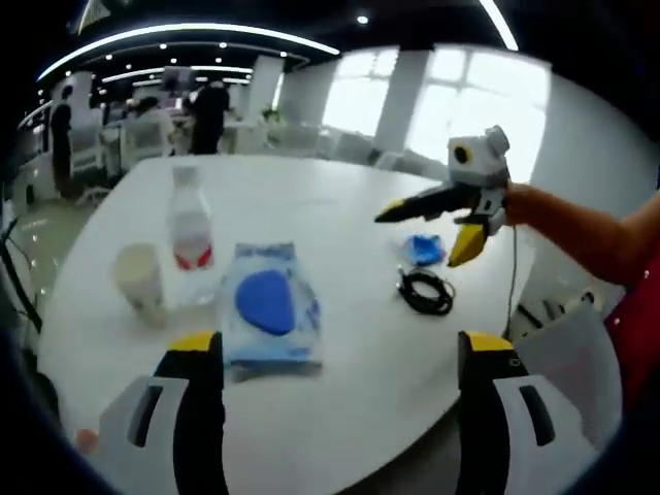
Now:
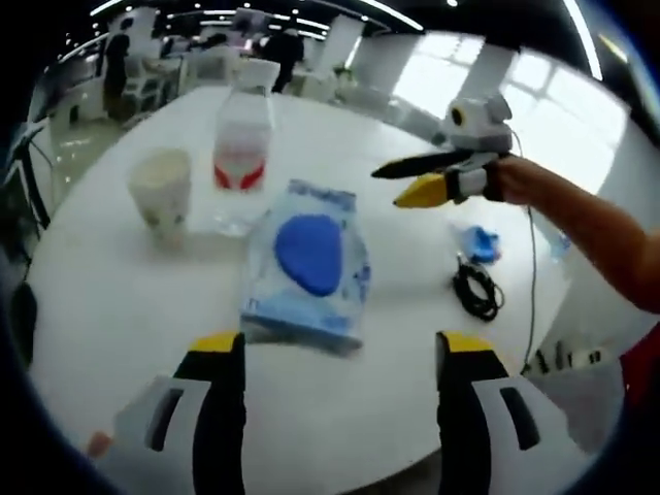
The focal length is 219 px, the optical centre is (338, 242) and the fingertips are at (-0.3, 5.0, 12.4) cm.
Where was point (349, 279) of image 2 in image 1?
[302, 317]
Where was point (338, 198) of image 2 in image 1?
[279, 251]
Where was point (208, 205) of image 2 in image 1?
[178, 285]
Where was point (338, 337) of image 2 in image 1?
[302, 362]
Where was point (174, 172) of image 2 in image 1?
[148, 266]
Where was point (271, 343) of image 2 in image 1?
[251, 379]
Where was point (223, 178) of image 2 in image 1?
[184, 263]
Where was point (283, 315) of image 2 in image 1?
[254, 355]
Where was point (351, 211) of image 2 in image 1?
[292, 260]
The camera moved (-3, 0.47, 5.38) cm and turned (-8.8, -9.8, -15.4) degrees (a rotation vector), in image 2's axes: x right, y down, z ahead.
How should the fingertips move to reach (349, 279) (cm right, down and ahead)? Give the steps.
Match in image 1: (302, 317)
Lens distortion: too large to triangulate
Depth by eye ≈ 23.3 cm
Right of the camera ≈ 1.1 cm
Down from the camera ≈ 4.1 cm
From the fingertips = (right, down, depth) − fingertips = (1.1, 4.1, 23.3) − (-0.3, 5.0, 12.4) = (1.4, -0.9, 10.9) cm
Between the fingers? no
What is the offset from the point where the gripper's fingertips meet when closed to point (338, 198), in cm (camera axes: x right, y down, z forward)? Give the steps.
Match in image 1: (279, 251)
Lens distortion: too large to triangulate
Depth by eye ≈ 30.8 cm
Right of the camera = (x − centre x) × depth / focal length = (338 − 338) × 30.8 / 219 = 0.0 cm
Down from the camera = (y − centre y) × depth / focal length = (198 − 242) × 30.8 / 219 = -6.2 cm
From the fingertips = (right, down, depth) − fingertips = (0.0, -6.2, 30.8) − (-0.3, 5.0, 12.4) = (0.3, -11.2, 18.4) cm
Between the fingers? no
